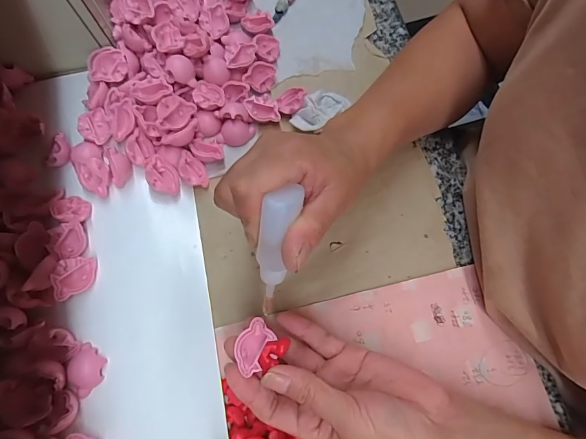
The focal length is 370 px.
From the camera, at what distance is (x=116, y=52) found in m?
0.359

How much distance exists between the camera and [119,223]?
33.4 cm

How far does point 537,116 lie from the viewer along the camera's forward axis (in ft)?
0.769

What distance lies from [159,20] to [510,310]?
1.367 feet

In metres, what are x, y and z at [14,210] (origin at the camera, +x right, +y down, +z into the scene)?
(-0.233, -0.008, 0.321)

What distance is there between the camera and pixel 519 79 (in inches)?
9.56

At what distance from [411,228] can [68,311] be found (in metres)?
0.300

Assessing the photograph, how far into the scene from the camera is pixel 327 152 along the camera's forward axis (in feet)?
0.760

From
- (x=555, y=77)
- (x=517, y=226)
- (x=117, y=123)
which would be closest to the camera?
(x=555, y=77)

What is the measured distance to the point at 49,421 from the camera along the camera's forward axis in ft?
0.893

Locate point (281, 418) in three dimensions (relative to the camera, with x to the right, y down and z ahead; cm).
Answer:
(-0.7, 13.5, 25.1)

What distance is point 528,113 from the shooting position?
239 mm

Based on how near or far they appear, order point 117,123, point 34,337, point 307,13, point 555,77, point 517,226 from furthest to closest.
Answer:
point 307,13 > point 117,123 > point 34,337 > point 517,226 > point 555,77

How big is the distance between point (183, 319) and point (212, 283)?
0.037 m

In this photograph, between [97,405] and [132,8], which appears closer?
[97,405]

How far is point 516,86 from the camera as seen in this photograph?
244mm

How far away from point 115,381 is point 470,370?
281 mm

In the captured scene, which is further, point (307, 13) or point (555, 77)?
point (307, 13)

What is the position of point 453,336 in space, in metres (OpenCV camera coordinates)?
(0.135, 0.098, 0.305)

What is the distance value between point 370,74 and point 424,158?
11.1 centimetres

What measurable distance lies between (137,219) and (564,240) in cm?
33.0

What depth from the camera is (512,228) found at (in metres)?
0.264

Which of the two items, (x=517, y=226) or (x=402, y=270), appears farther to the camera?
(x=402, y=270)
